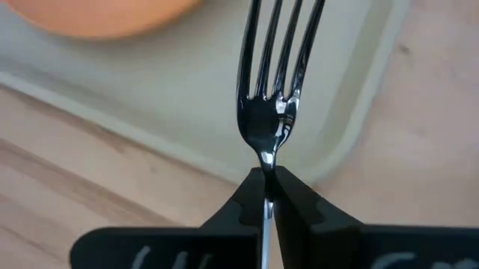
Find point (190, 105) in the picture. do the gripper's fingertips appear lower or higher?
The gripper's fingertips are lower in the picture.
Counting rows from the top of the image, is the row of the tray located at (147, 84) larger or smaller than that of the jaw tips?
The row number is smaller for the tray located at (147, 84).
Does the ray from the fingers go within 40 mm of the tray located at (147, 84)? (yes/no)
No.
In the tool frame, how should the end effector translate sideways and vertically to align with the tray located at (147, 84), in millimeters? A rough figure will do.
The gripper should go 90 mm to the left and 24 mm up.
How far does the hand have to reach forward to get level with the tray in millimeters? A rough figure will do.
About 112 mm, forward only.
